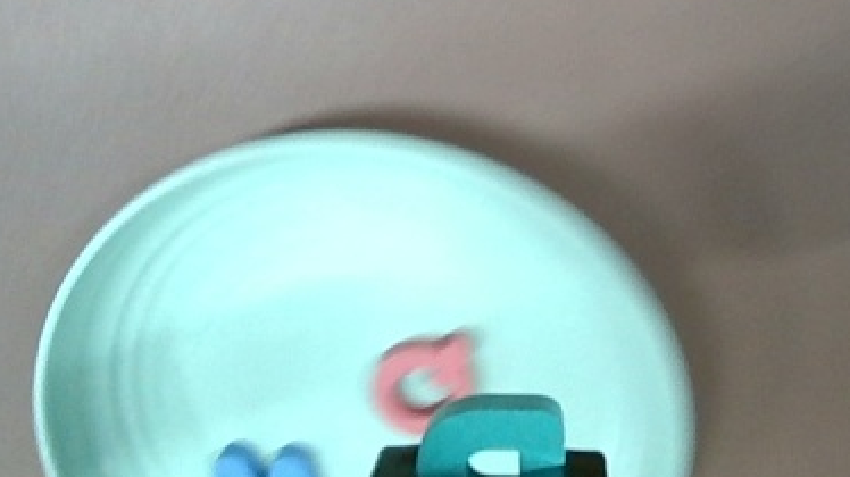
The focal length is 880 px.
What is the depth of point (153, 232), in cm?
25.8
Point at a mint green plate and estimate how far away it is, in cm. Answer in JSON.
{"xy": [232, 310], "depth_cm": 27.8}
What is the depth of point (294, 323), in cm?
27.9
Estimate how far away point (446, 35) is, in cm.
25.5
